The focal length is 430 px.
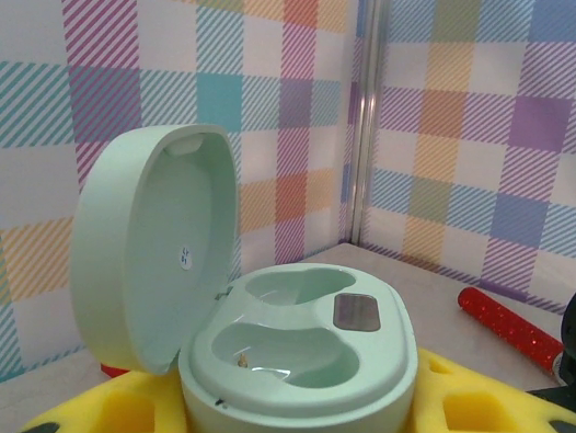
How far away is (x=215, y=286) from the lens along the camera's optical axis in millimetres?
94

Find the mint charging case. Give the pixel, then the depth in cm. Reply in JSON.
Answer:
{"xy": [299, 371], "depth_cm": 7.0}

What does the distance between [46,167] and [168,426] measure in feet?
1.671

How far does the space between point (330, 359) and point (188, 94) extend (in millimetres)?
591

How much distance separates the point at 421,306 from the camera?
696 millimetres

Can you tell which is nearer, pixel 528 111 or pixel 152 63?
pixel 152 63

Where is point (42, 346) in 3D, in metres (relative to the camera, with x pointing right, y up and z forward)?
(-0.302, -0.160, 0.532)

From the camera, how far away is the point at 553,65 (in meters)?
0.696

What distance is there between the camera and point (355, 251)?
908 mm

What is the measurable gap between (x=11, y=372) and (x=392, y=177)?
749 millimetres

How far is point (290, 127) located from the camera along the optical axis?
2.581 feet

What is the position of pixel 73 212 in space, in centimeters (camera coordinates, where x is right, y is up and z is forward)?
(-26.0, 0.5, 52.6)

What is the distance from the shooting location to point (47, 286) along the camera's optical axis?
1.711ft

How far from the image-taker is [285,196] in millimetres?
816

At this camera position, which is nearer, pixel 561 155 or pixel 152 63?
pixel 152 63

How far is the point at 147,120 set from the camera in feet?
1.874

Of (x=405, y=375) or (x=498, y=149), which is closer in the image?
(x=405, y=375)

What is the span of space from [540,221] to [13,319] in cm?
81.7
